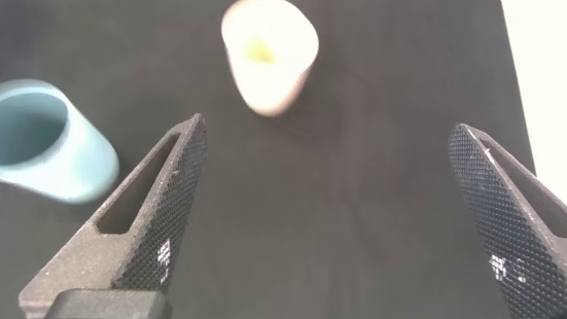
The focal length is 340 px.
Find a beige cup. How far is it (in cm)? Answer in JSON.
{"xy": [269, 31], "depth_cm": 32.6}
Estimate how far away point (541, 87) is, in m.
0.47
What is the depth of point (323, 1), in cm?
46.5
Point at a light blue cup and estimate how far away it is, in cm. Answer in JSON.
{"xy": [26, 117], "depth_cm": 26.8}
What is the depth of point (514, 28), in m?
0.51
